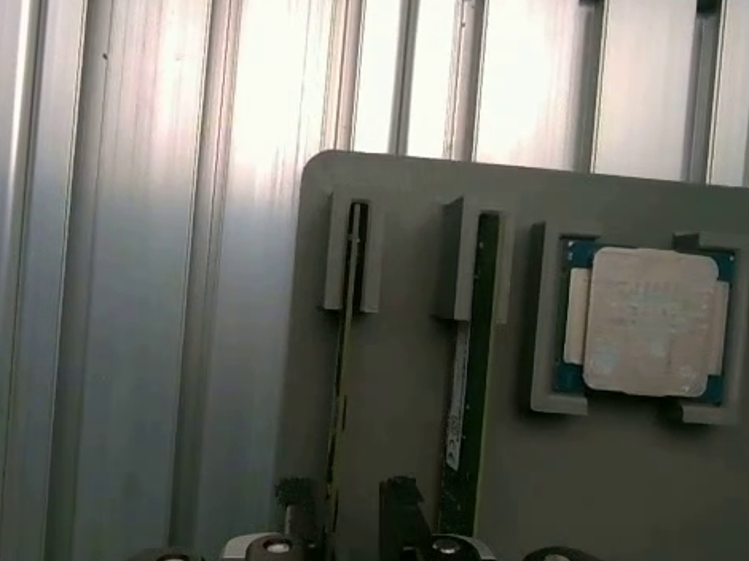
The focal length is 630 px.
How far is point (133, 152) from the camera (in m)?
0.20
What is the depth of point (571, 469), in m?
0.20
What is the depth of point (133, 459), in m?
0.20
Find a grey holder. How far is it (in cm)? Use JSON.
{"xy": [411, 435], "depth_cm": 19.6}
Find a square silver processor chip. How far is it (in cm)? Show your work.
Location: (649, 319)
Endpoints: (645, 396), (660, 250)
Size in the image = sqrt((660 - 645)^2 + (396 - 250)^2) = 147 px
Real size: about 4.3 cm
Distance = focal length * real size / size in the image = 630 * 4.3 / 147 = 18.4 cm
